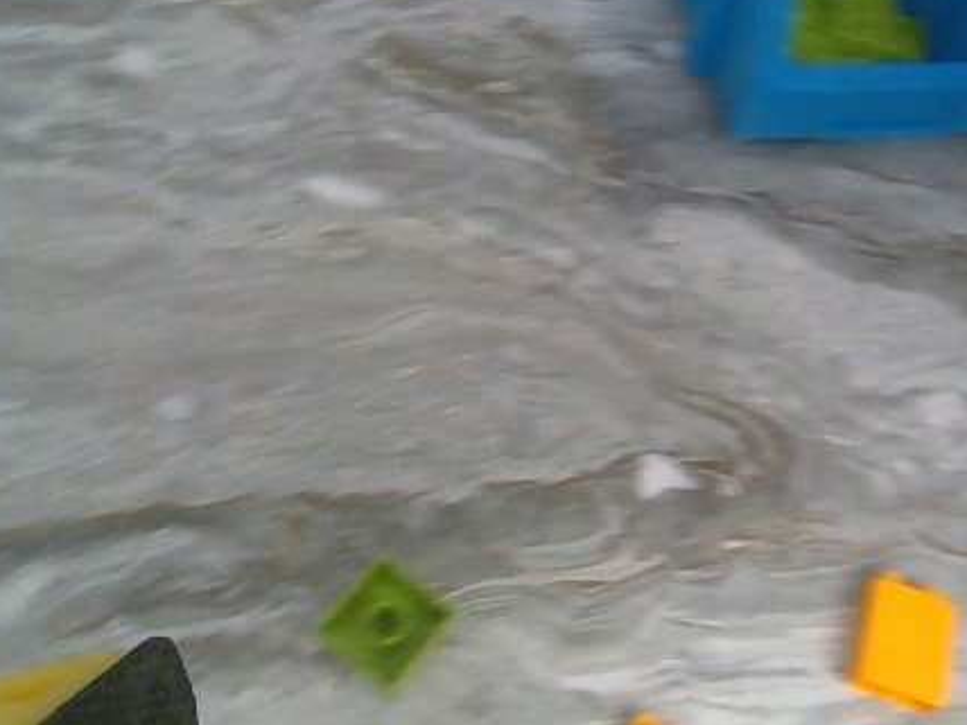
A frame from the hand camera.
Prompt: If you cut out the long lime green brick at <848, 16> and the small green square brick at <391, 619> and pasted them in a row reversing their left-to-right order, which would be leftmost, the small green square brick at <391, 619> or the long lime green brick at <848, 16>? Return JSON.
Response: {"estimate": "the long lime green brick"}

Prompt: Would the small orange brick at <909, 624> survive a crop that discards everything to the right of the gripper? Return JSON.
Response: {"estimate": "no"}

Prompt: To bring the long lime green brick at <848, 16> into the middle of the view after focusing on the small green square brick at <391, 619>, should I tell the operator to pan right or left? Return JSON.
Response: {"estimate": "right"}

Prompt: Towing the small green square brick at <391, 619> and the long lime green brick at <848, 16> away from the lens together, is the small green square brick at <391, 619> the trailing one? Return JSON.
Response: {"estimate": "yes"}

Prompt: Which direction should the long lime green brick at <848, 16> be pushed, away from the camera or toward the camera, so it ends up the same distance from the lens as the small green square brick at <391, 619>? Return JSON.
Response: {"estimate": "toward the camera"}

